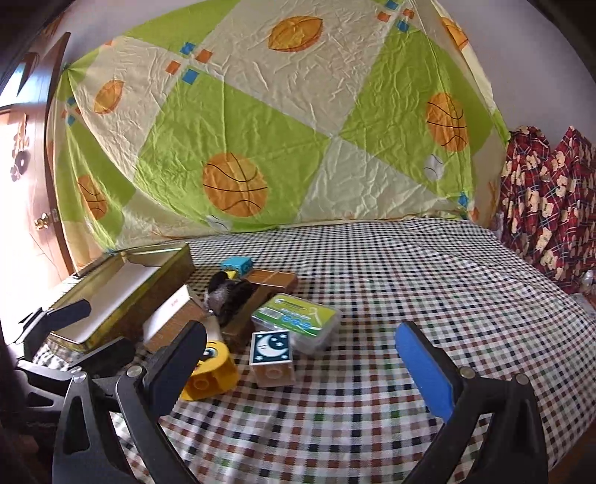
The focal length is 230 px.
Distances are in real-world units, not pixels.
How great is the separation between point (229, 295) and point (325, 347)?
0.126m

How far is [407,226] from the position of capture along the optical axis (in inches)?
18.63

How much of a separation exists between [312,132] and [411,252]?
1.052ft

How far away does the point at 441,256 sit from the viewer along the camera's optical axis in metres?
0.333

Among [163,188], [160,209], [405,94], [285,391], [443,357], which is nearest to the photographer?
[443,357]

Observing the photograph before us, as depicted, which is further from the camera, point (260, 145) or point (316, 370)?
point (260, 145)

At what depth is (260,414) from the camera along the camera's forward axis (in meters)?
0.138

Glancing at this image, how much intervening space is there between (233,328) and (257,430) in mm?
100

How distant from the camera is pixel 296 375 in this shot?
0.568ft

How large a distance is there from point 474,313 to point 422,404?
5.53 inches

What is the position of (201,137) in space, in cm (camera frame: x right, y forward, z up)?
(-22.9, 44.4, 27.5)

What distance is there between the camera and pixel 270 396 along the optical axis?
15.4 cm

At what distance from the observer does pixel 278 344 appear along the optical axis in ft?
0.558

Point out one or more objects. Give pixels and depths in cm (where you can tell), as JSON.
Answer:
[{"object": "open gold tin", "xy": [123, 293]}, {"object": "red logo", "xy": [174, 303], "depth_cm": 20.8}, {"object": "green-lidded clear case", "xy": [298, 322]}, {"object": "yellow smiley-face block", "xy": [210, 372], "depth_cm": 14.5}, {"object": "wooden door", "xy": [33, 185]}]

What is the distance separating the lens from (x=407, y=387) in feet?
0.470

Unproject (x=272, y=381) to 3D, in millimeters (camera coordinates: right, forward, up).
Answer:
(-22, 160, -98)

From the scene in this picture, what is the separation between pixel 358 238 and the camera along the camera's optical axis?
0.447m

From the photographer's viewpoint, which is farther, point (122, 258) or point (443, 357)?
point (122, 258)
